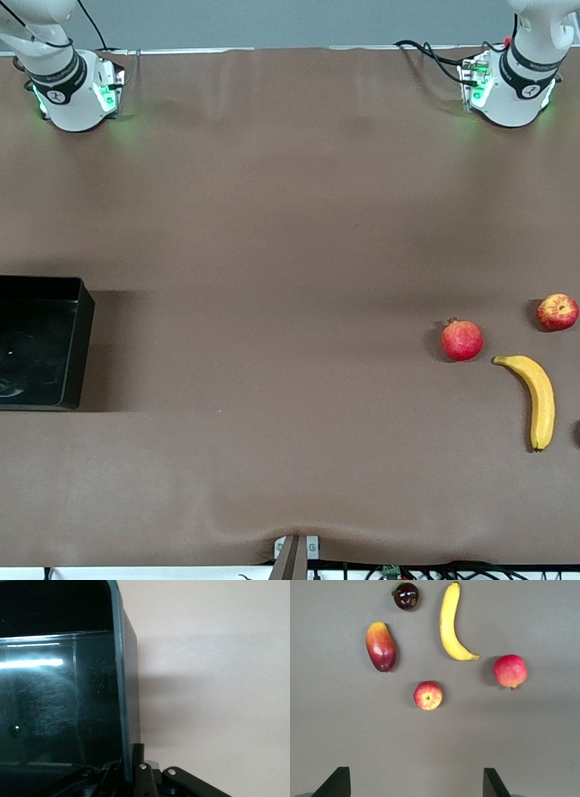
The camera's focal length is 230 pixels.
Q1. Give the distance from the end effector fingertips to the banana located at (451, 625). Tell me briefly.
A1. 44.2 cm from the fingertips.

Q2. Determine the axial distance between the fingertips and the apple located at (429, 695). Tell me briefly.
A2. 38.5 cm or so.

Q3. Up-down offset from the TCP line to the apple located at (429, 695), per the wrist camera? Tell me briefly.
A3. Go 2.6 cm up.

